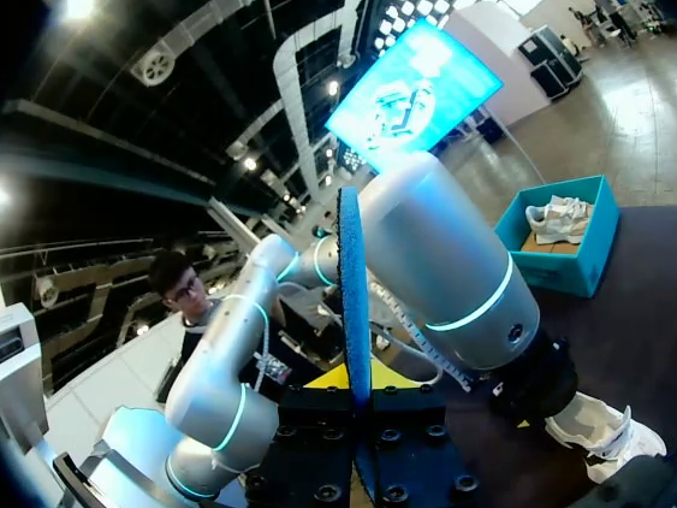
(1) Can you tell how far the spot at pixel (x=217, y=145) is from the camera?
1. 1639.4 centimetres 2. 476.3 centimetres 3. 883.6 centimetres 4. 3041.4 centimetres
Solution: 2
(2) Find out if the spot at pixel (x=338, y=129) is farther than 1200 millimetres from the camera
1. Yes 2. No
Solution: 1
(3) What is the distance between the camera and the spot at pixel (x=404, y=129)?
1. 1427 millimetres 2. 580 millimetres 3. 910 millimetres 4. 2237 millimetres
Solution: 1
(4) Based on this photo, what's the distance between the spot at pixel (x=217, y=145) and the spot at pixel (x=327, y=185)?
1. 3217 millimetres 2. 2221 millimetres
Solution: 1
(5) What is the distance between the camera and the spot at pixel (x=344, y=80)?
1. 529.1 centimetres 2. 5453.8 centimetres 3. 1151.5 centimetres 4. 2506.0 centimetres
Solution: 1
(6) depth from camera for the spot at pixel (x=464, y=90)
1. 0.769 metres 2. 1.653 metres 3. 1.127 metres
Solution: 3
